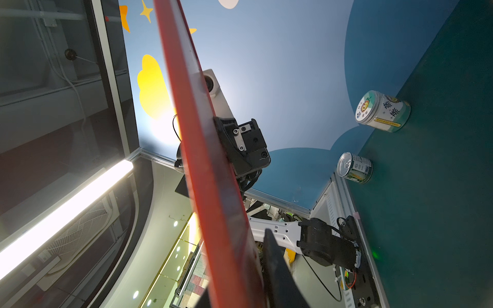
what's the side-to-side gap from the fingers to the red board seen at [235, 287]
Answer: left 0.003 m
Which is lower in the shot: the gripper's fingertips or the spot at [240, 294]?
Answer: the spot at [240, 294]
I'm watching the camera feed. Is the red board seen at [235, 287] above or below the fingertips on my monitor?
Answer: below
